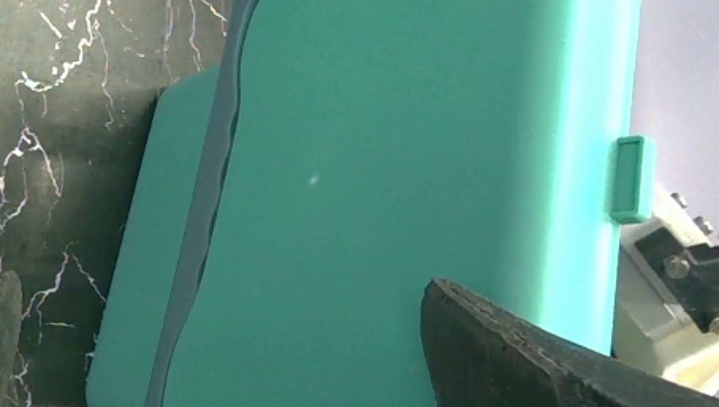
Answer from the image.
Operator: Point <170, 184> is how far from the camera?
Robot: Estimated at 34.7 cm.
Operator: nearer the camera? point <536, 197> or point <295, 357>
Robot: Pretty sure it's point <536, 197>.
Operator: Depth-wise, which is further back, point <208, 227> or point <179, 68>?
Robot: It's point <179, 68>.
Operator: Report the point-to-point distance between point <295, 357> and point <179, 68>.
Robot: About 27.4 cm, straight-line.
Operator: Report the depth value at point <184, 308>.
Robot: Looks like 23.4 cm.
